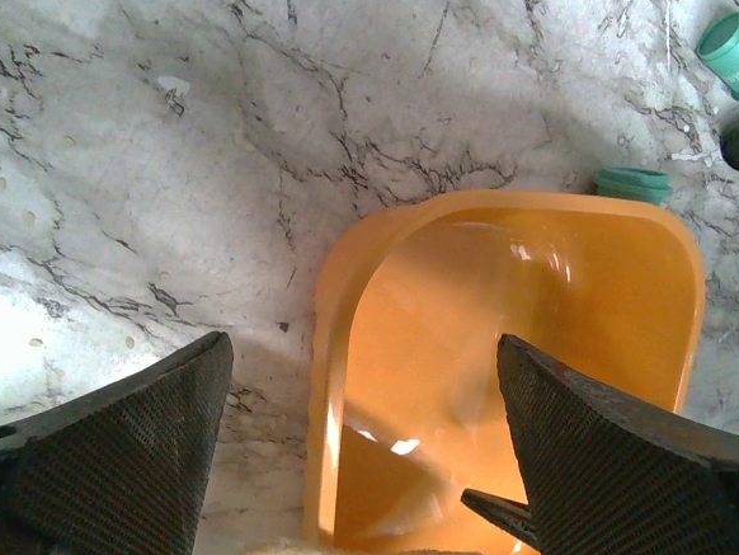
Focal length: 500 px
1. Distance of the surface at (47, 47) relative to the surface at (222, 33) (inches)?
2.3 in
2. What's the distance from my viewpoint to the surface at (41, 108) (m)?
0.170 m
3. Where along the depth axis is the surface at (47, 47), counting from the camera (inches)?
6.6 in
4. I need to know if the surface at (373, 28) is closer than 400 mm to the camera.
yes
